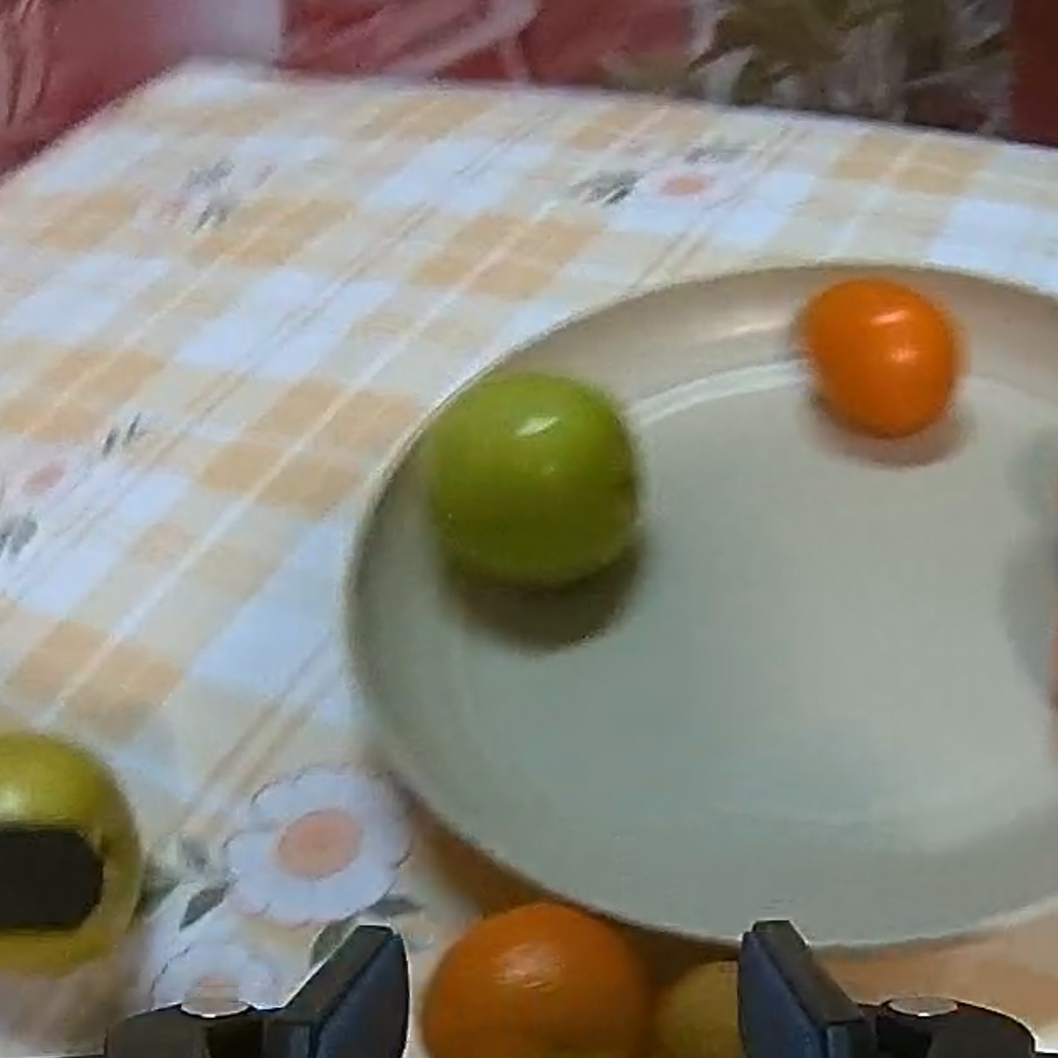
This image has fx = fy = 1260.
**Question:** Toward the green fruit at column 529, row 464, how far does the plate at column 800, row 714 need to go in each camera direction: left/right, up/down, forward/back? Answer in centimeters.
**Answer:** Left: 5.2 centimeters; up: 4.9 centimeters; forward: 0.5 centimeters

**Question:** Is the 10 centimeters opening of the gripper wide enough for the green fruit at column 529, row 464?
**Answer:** Yes

